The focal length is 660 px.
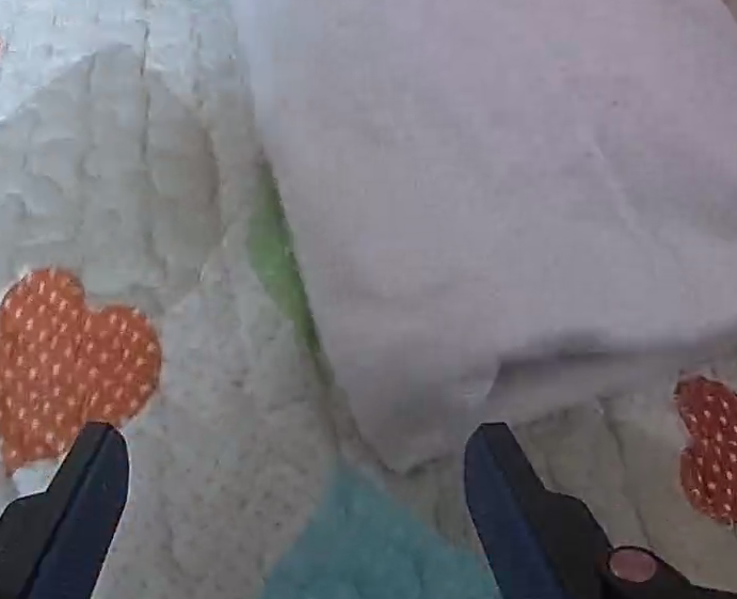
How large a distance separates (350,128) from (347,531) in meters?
0.113

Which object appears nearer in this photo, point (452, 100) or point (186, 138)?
point (452, 100)

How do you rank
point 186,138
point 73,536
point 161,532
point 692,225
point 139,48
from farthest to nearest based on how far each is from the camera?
point 139,48, point 186,138, point 692,225, point 161,532, point 73,536

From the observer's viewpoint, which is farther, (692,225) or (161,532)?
(692,225)

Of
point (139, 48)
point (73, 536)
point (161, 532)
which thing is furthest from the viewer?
point (139, 48)

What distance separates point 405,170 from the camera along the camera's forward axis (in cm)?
18.2

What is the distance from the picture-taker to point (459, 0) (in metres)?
0.225

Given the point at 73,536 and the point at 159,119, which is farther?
the point at 159,119

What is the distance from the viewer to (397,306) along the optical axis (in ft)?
0.532

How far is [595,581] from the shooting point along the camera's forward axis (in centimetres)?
7.6

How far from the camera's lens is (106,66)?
0.784ft

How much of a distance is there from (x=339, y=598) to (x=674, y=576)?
0.091m

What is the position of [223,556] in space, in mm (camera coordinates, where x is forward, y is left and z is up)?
(148, 34, -63)

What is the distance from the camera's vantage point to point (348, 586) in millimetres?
146

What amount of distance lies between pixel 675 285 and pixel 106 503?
0.156m

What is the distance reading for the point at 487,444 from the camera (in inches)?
4.29

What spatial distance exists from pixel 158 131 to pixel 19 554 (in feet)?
0.584

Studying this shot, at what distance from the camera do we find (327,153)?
0.184 metres

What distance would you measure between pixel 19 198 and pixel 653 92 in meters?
0.225

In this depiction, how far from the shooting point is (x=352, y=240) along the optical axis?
0.170m

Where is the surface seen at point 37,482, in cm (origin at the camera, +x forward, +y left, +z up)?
(15.2, 8.5, -4.9)

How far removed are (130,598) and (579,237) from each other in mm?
151

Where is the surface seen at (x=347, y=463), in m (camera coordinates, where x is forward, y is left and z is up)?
(0.163, 0.005, -0.042)
